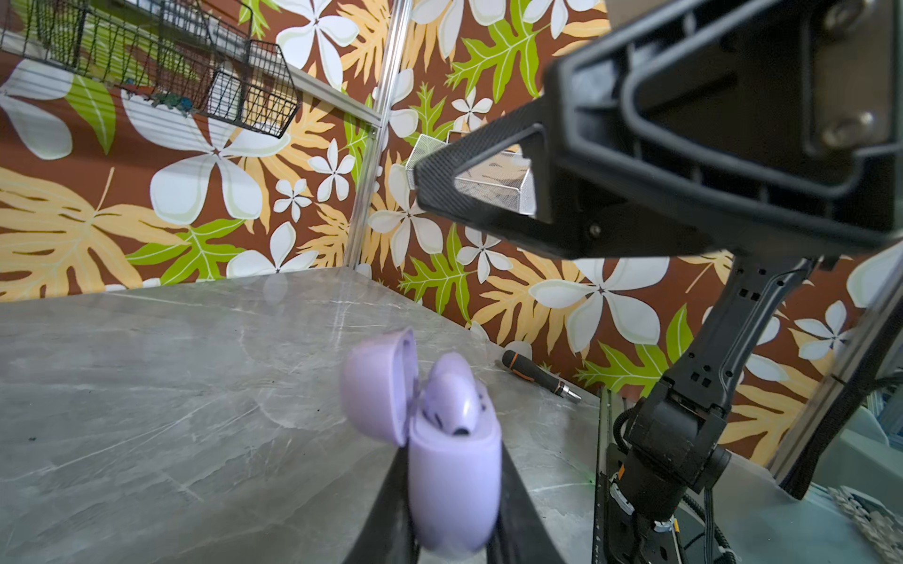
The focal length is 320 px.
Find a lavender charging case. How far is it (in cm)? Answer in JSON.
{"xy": [453, 465], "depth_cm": 6.2}
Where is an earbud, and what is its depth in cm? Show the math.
Position in the image: (453, 406)
Opposite edges: (426, 384), (481, 403)
Apparent span = √((481 − 426)² + (403 − 384)²) = 58 px
Actual span ≈ 1.3 cm
Distance from the camera = focal length × actual span / apparent span = 320 × 1.3 / 58 = 7.2 cm
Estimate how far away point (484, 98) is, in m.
0.74
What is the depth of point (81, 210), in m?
0.45
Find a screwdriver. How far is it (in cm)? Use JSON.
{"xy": [525, 369], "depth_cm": 60.7}
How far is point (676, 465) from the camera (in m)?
0.33
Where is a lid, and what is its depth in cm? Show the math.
Position in the image: (377, 380)
Opposite edges: (340, 375), (416, 389)
Apparent span = √((416 − 340)² + (389 − 375)²) = 77 px
Actual span ≈ 1.8 cm
Distance from the camera = focal length × actual span / apparent span = 320 × 1.8 / 77 = 7.5 cm
